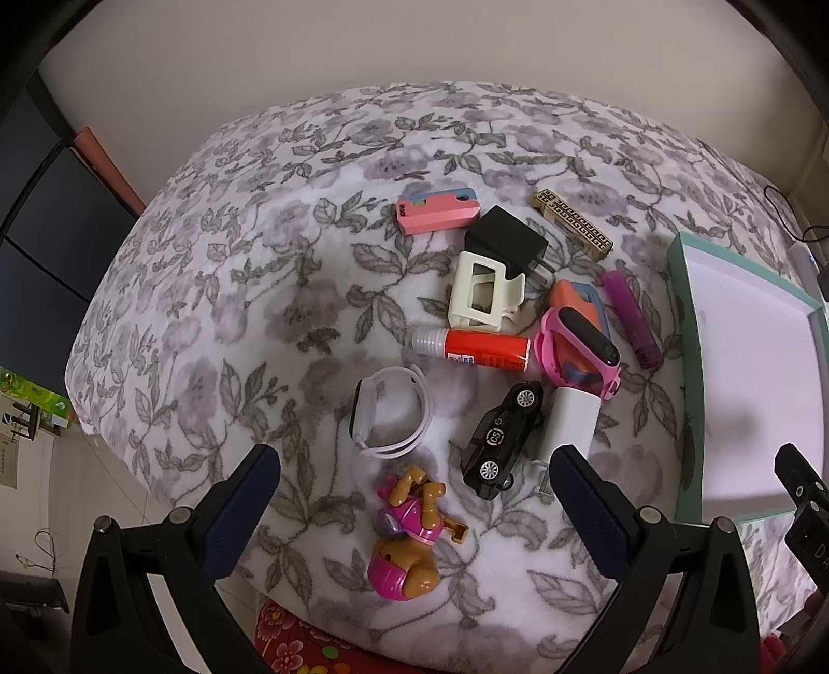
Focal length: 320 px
Input: Work out which of the red glue stick @ (x=473, y=347) and the black toy car @ (x=499, y=438) is closer to the camera. Return JSON.
Output: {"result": "black toy car"}
Input: How long is the red glue stick @ (x=473, y=347), measured along its longest visible side in inches? Return JSON.
Output: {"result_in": 3.0}
Input: Determine whether the red glue stick @ (x=473, y=347) is narrower than 1.3 inches. Return JSON.
Output: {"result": true}
Input: Let me check the distance from the red glue stick @ (x=473, y=347) to the black toy car @ (x=499, y=438). Measure in inches. Return JSON.
Output: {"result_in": 2.3}
